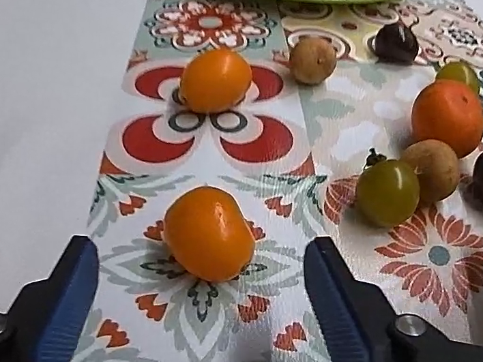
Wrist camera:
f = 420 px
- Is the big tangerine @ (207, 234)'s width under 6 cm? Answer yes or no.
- Yes.
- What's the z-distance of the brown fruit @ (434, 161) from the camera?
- 16 cm.
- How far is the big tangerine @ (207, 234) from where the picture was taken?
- 14 cm.
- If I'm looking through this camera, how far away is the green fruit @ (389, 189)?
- 15 cm.
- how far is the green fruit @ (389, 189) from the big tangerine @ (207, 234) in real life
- 7 cm.
